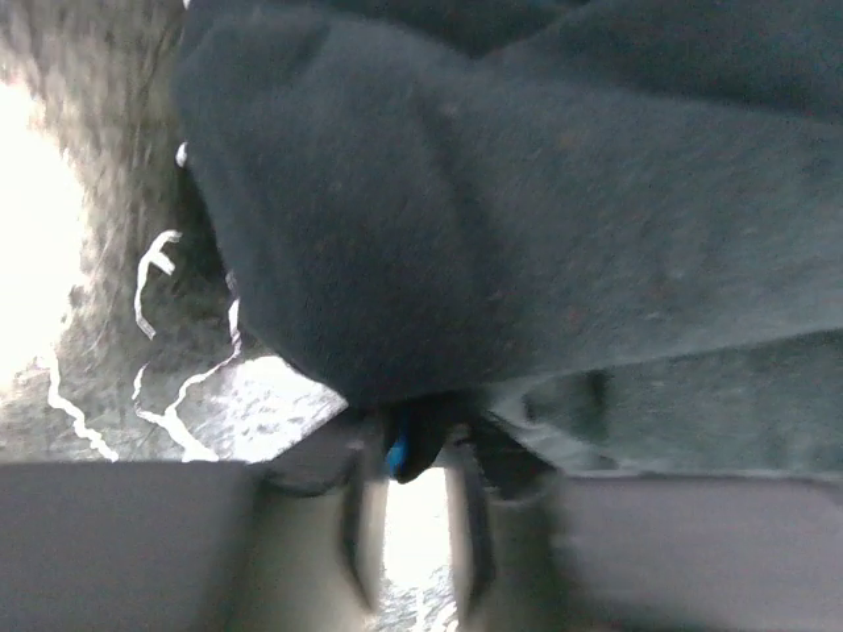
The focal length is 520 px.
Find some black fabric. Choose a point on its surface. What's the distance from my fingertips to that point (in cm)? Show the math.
Where the fingertips would meet: at (416, 387), depth ≈ 14.9 cm
Black fabric: at (443, 220), depth ≈ 10.6 cm
Ahead = object depth − fingertip depth = 10.6 − 14.9 = -4.3 cm
Right of the fingertips ≈ 0.6 cm
Down from the fingertips ≈ -4.0 cm
Straight-line distance = √(ahead² + right² + down²) = √((-4.3)² + 0.6² + (-4.0)²) = 5.9 cm
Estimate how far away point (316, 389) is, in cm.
16.1
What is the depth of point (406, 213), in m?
0.106
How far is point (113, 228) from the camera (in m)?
0.117
